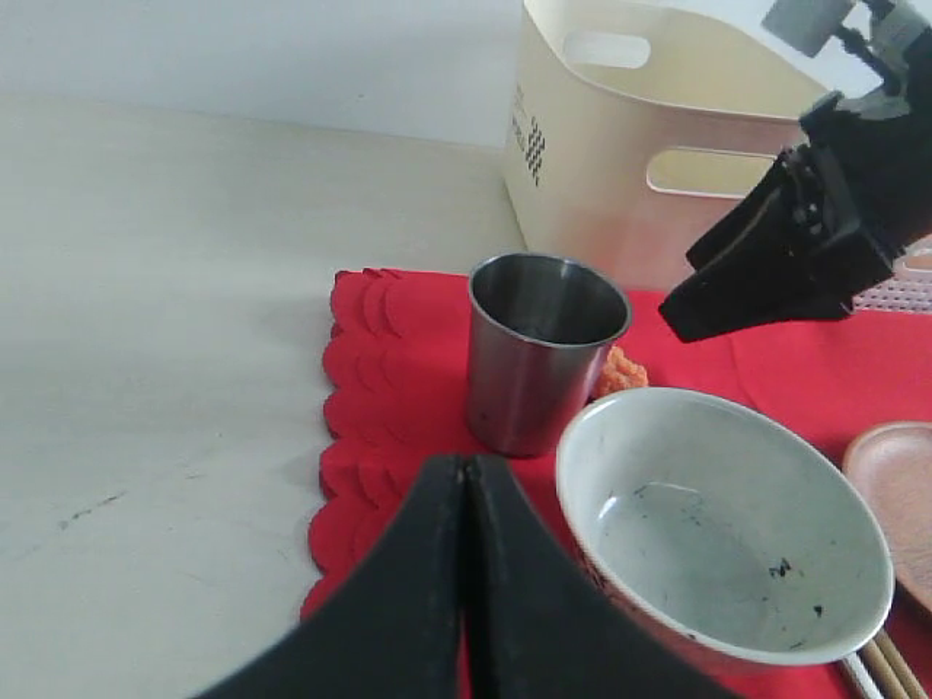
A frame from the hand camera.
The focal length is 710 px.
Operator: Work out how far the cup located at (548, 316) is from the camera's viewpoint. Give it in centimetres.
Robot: 35.8 centimetres
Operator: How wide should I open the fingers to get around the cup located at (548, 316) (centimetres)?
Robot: 6.1 centimetres
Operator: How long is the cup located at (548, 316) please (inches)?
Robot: 3.7 inches
